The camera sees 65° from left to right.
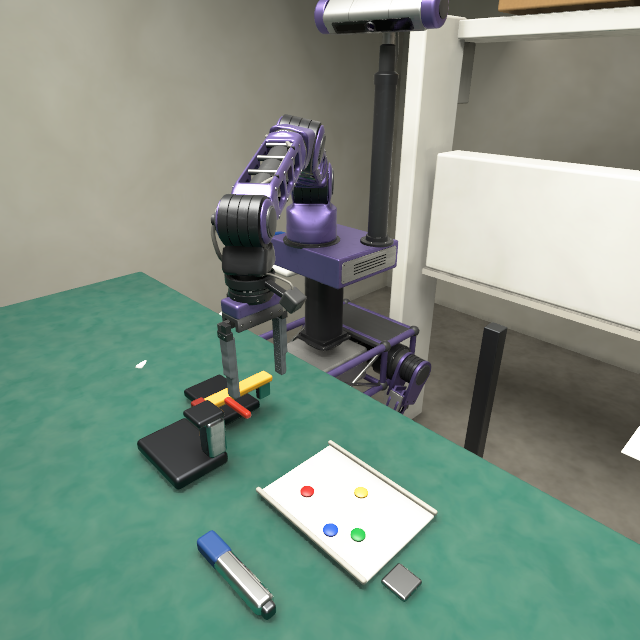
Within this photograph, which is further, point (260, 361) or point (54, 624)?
point (260, 361)

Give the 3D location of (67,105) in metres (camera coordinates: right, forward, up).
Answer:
(-0.902, 1.775, 0.766)

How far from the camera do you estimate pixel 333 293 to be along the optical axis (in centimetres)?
142.6

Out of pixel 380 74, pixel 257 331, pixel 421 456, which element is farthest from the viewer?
pixel 257 331

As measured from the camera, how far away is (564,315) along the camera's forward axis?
4.630 feet

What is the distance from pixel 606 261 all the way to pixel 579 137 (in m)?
1.367

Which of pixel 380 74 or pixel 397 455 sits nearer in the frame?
pixel 397 455

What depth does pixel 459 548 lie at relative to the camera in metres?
0.696

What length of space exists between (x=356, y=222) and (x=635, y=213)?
1973mm

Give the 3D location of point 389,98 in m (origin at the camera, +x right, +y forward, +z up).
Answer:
(0.163, 1.165, 0.519)

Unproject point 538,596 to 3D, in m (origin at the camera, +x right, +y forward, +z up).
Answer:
(0.278, 0.633, -0.352)

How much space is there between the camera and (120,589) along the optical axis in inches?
25.14

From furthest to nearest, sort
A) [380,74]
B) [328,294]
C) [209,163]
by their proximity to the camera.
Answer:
[209,163], [328,294], [380,74]

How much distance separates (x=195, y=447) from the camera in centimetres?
84.5

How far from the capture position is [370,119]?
9.441 ft

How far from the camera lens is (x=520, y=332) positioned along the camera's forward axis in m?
2.889

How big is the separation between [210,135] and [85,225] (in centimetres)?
67.3

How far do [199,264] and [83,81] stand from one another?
0.880 m

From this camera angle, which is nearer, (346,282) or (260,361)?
(260,361)

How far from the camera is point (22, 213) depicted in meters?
1.784

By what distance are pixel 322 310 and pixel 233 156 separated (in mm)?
1221

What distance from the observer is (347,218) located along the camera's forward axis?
301.1cm

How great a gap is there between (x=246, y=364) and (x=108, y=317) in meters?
0.476
